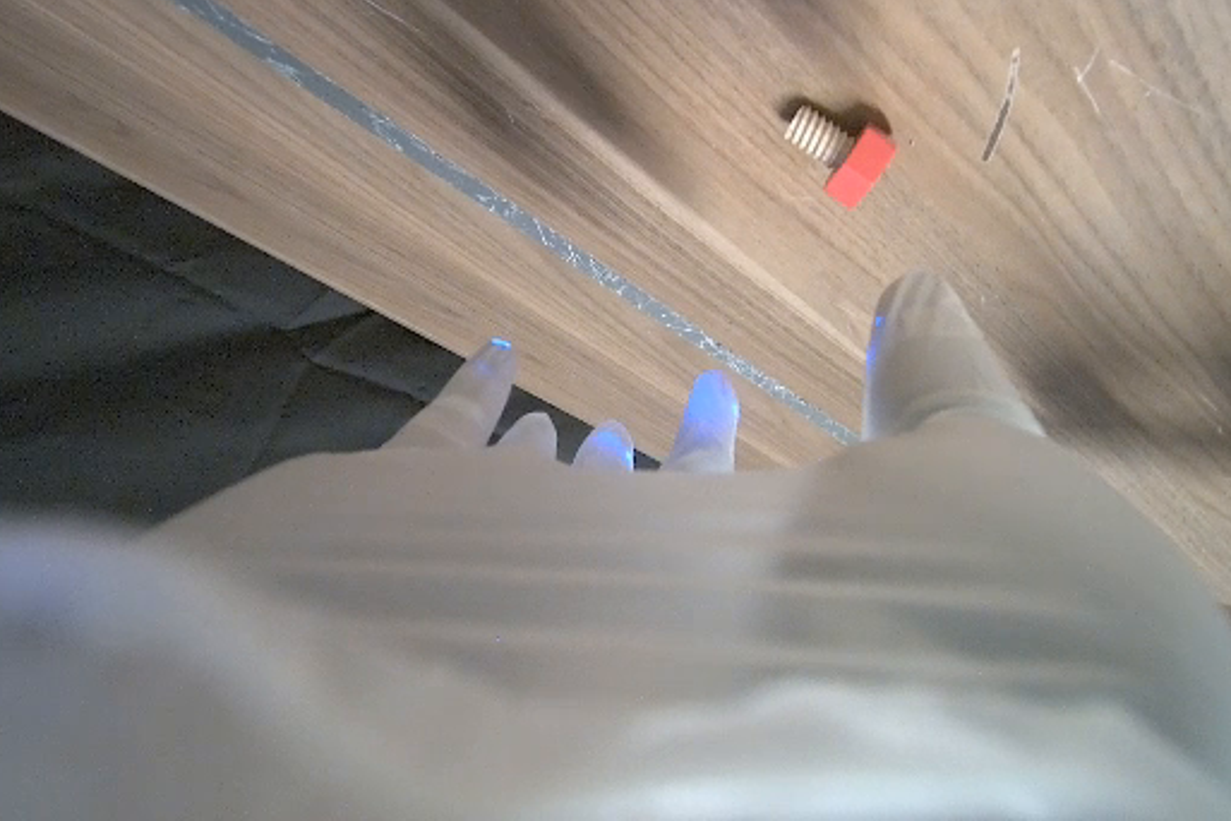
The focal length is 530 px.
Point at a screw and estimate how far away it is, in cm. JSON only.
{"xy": [860, 157], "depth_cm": 17.8}
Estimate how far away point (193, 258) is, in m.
0.42
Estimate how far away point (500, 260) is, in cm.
34.3
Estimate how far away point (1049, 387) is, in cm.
28.2
